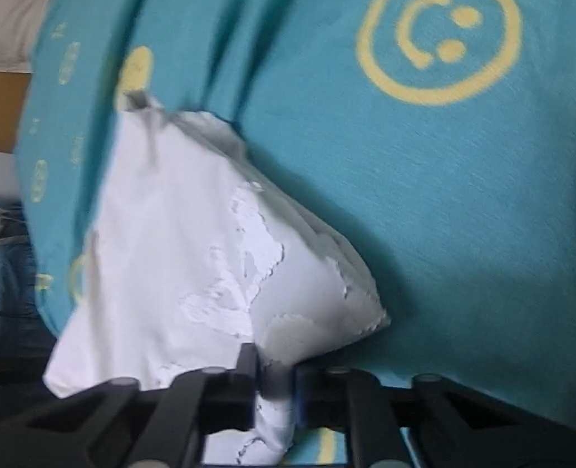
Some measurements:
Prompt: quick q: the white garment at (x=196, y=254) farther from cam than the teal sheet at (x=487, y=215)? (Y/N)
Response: Y

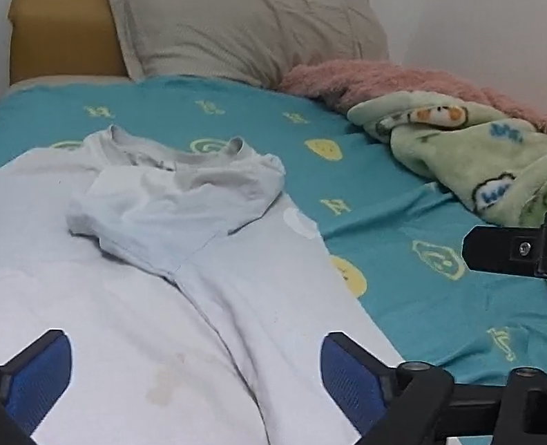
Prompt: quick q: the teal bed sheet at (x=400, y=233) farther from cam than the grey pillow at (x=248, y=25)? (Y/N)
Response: N

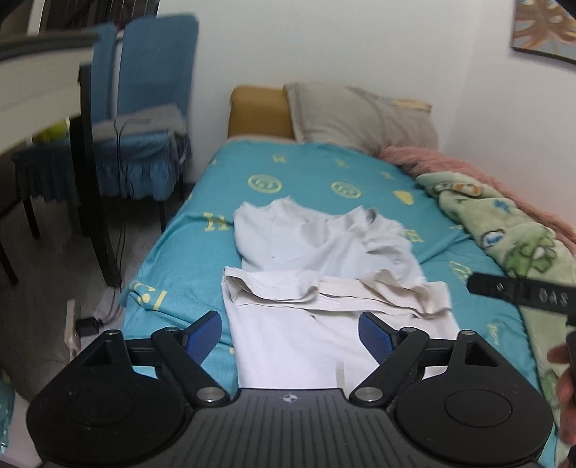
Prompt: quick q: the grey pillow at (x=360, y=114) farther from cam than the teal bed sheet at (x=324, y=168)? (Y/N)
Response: Y

